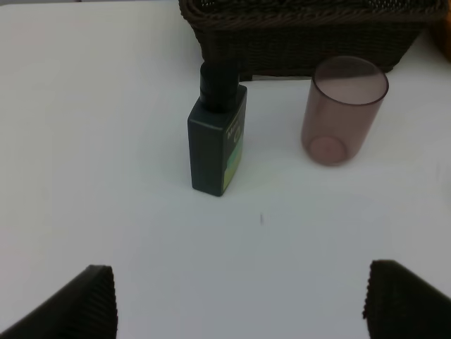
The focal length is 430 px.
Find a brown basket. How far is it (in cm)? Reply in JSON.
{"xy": [280, 38], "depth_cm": 47.0}
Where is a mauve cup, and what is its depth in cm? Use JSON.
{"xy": [348, 87], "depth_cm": 41.5}
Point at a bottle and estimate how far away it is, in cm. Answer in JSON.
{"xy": [216, 116], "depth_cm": 34.5}
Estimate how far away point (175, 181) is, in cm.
43.5
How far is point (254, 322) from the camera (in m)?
0.35
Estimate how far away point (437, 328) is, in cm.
8.5
